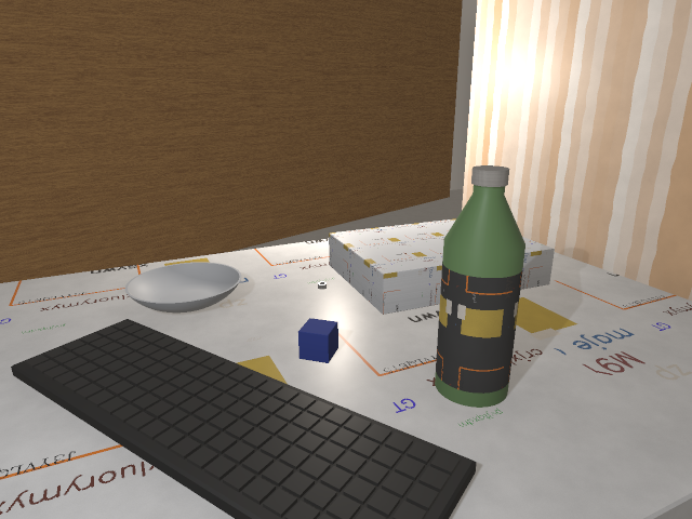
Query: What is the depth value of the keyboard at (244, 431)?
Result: 39.2 centimeters
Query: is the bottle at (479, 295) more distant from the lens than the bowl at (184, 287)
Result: no
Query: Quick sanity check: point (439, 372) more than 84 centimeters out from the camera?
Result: no
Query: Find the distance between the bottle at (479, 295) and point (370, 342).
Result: 18.4 centimeters
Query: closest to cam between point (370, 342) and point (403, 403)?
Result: point (403, 403)
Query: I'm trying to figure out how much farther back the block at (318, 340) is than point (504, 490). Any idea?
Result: 15.9 centimeters
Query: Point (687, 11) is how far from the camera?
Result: 62.4 centimeters
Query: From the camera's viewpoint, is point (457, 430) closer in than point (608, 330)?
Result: yes
